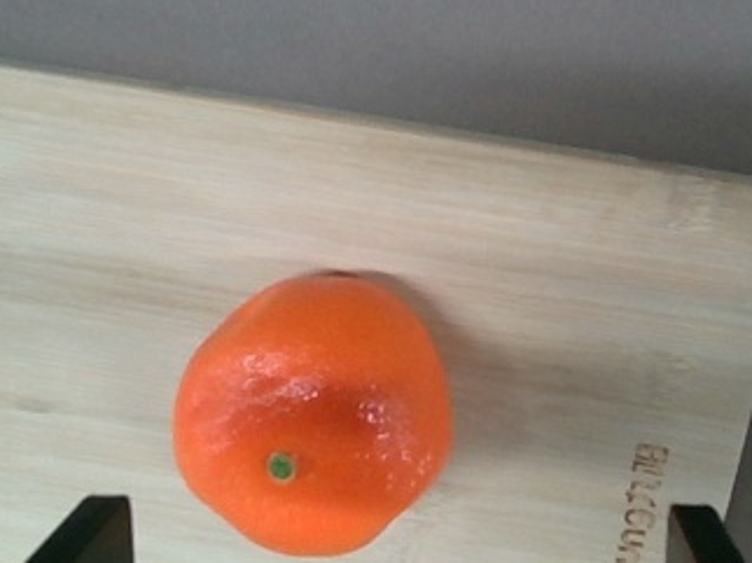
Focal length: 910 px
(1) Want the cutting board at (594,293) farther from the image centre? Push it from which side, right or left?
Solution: left
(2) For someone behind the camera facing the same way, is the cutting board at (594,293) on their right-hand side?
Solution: yes
